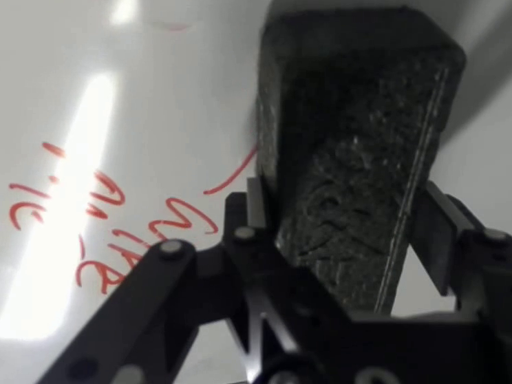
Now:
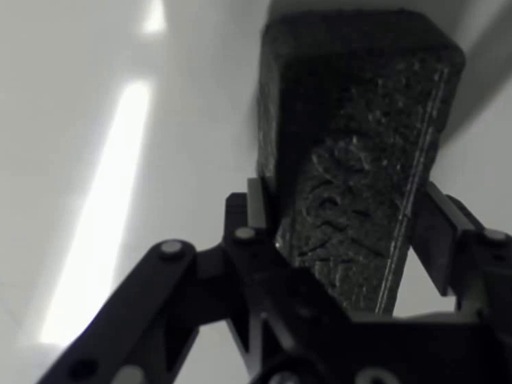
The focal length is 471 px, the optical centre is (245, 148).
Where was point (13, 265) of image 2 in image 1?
out of view
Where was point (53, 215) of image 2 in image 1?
out of view
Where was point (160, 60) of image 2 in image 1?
out of view
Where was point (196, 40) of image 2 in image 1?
out of view
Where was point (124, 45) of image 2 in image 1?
out of view
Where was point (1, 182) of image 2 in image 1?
out of view
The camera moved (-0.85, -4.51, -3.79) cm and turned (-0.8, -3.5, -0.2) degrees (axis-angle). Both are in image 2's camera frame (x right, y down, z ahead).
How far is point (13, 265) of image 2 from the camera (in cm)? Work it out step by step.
Same point in image 1: out of view, so can't triangulate
Depth ≈ 20.2 cm
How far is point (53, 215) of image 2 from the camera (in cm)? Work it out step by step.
Same point in image 1: out of view, so can't triangulate
Depth ≈ 18.5 cm
